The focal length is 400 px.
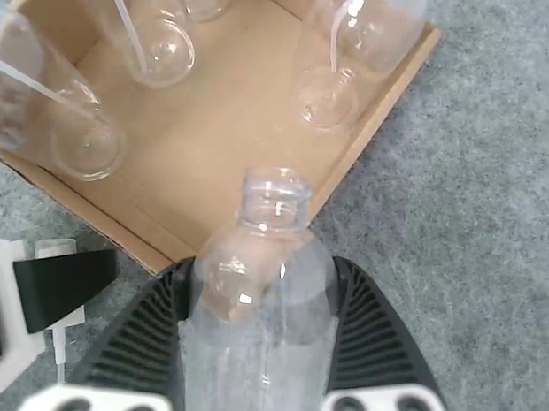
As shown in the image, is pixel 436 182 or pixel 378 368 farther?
pixel 436 182

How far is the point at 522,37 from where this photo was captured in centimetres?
24.2

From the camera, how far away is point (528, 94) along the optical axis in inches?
9.29

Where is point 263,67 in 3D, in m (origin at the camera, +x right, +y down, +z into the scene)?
(-0.006, -0.078, 0.227)

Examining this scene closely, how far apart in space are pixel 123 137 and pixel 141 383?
16.0cm

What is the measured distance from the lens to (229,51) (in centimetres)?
22.8

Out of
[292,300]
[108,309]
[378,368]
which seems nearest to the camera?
[378,368]

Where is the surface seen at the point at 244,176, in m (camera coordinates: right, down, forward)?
(-0.016, -0.016, 0.217)

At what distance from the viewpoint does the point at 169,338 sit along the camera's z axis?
10.1cm

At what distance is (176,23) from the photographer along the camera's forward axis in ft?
0.74

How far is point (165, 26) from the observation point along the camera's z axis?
22.3 centimetres

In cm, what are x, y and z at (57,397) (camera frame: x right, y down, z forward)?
(-4.1, 3.7, 7.7)

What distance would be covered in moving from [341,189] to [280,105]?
5.8 cm

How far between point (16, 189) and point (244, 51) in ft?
0.47

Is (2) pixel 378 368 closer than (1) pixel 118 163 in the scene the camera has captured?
Yes

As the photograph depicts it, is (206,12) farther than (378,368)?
Yes

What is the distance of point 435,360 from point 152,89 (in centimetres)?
21.0

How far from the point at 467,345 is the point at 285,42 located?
194 mm

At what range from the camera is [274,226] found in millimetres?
131

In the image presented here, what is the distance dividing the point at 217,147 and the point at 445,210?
13.1 centimetres

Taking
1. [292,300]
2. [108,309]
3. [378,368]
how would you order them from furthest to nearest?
[108,309] → [292,300] → [378,368]

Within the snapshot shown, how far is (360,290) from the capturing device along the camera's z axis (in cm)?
11.9

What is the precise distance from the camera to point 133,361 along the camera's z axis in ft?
0.30
